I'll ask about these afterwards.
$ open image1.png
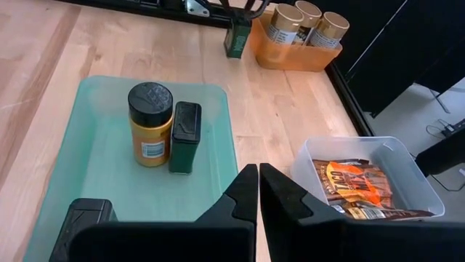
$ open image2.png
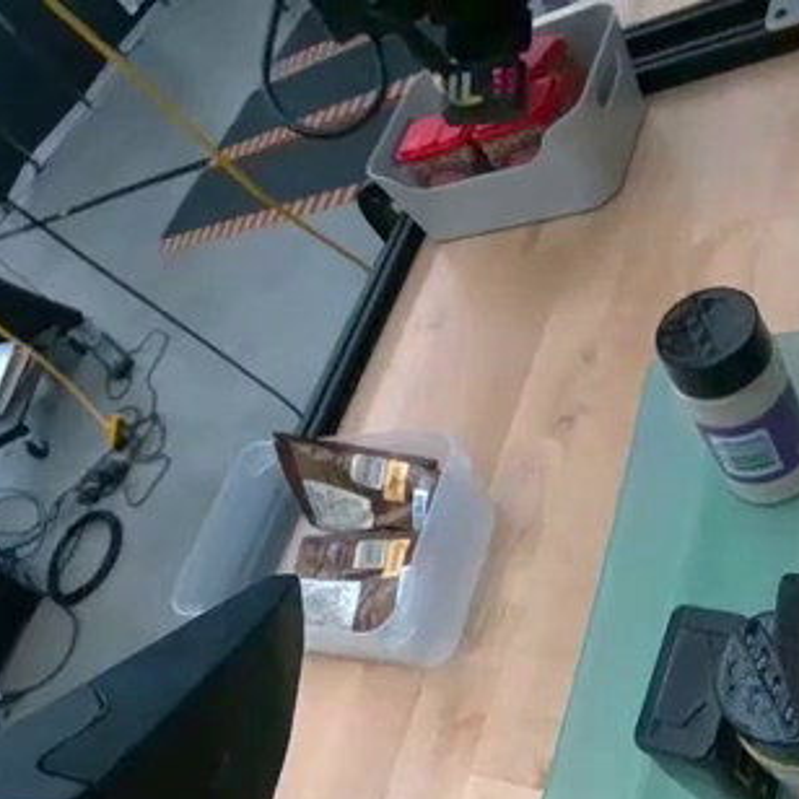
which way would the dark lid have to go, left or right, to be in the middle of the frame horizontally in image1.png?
right
